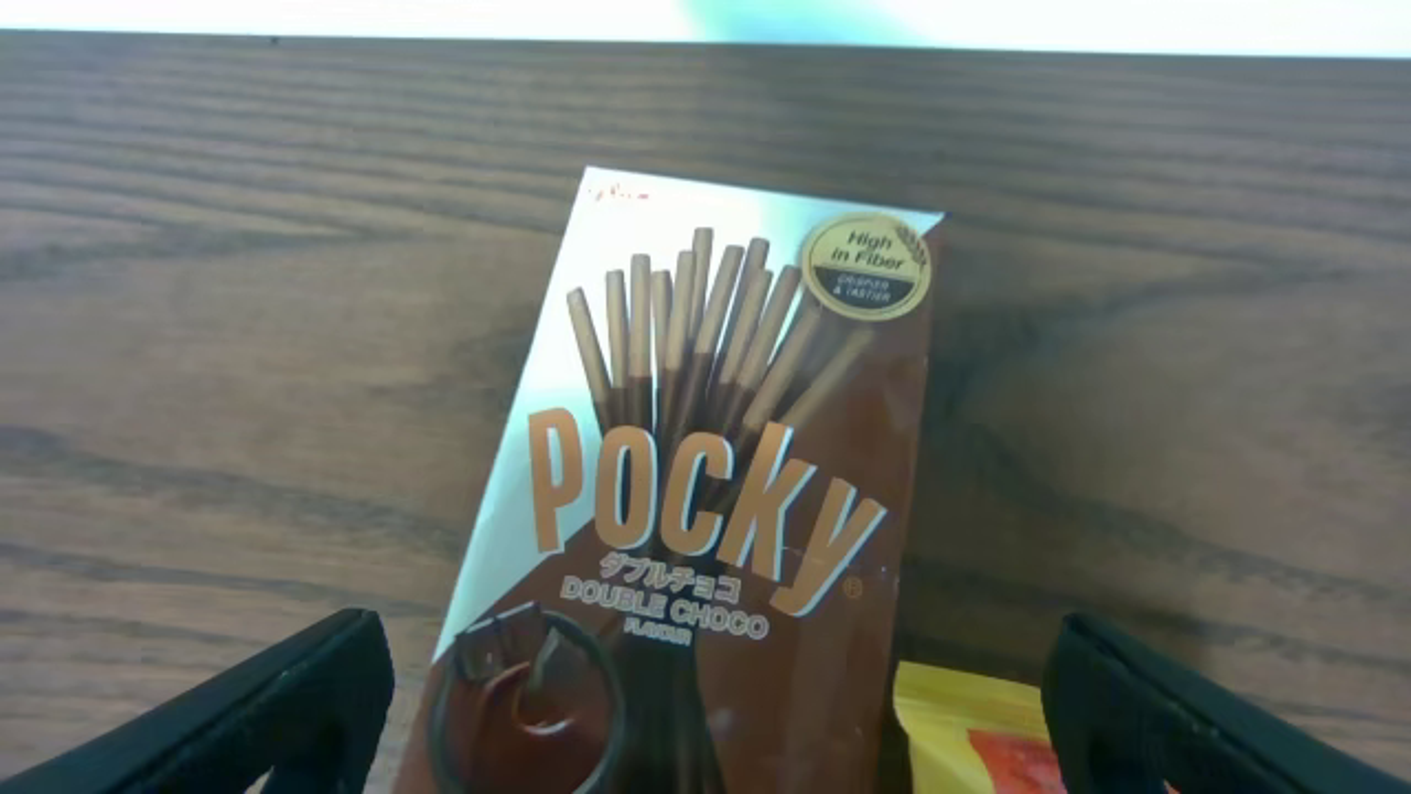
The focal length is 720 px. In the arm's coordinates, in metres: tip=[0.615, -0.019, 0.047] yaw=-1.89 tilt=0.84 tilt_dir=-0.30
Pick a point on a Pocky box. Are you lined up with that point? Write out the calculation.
Pocky box: pixel (706, 466)
Going straight down, the gripper lands at: (707, 656)
Error right in the picture ≈ -0.001 m
Error up in the picture ≈ 0.031 m
Picture right, in the arm's axes = (cos(yaw), sin(yaw)) = (cos(-1.89), sin(-1.89)) = (-0.314, -0.949)
Picture up, in the arm's axes = (-sin(yaw), cos(yaw)) = (0.949, -0.314)
Move = error right · picture right + error up · picture up = -0.001 · (-0.314, -0.949) + 0.031 · (0.949, -0.314) = (0.030, -0.009) m
Goal = tip + move = (0.615, -0.019) + (0.030, -0.009) = (0.645, -0.028) m
Length of the move = √(0.030² + (-0.009)²) = 0.031 m
Lined up (within 0.02 m)? 0.031 ≥ 0.02, so no
